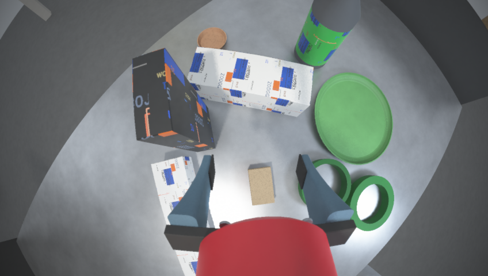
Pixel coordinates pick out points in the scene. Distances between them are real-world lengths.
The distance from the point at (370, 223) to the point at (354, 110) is 21.9 cm.
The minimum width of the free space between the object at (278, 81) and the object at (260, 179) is 9.4 cm.
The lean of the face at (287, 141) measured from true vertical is 90°.
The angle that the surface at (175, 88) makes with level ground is 90°.
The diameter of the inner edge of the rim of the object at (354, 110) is 17.4 cm.
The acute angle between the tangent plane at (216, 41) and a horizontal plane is 0°.
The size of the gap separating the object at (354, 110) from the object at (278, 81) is 2.7 cm.
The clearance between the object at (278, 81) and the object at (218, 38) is 3.0 cm.
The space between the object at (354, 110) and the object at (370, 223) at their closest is 2.4 cm.
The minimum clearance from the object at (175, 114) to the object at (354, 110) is 17.7 cm.
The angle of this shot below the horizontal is 84°.
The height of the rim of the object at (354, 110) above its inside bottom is 1.1 cm.
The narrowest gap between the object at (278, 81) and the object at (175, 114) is 1.5 cm.
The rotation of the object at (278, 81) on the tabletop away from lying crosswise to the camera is 11°.
